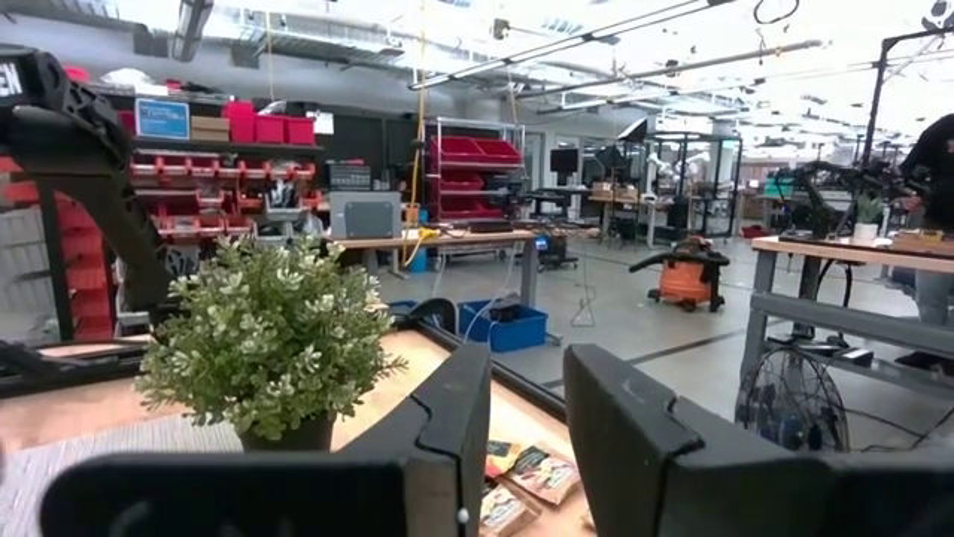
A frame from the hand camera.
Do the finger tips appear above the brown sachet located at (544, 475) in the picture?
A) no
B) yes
B
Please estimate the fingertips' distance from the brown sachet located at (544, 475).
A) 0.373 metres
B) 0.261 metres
A
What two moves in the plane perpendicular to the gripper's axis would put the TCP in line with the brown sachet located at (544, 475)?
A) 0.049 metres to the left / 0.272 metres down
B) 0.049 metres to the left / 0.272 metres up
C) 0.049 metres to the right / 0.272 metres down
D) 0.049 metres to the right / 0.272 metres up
C
